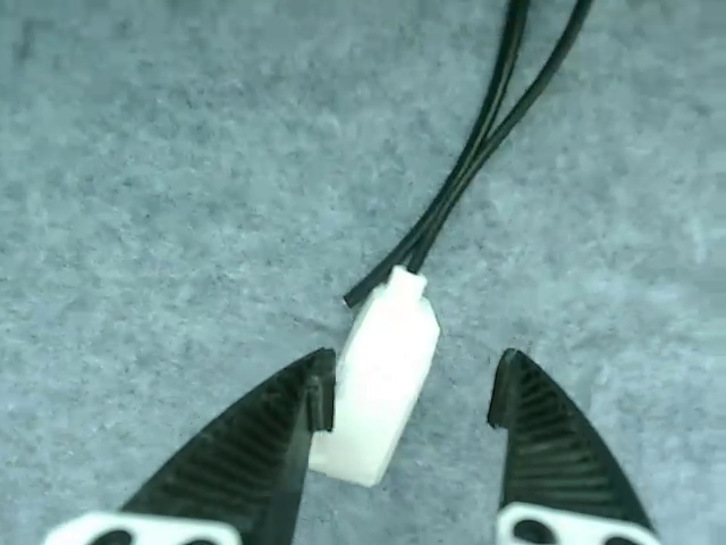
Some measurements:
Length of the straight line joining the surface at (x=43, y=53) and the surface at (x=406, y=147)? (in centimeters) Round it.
11cm

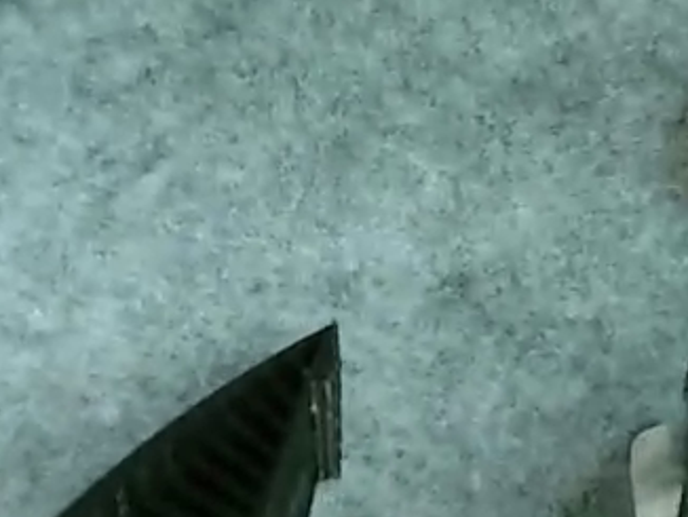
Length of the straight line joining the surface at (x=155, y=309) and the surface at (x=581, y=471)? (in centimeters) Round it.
7cm

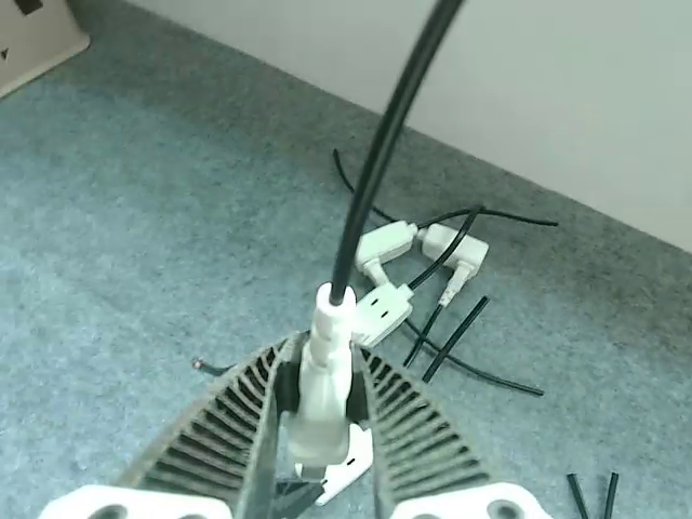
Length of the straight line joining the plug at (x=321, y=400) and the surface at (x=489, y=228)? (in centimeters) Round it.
35cm

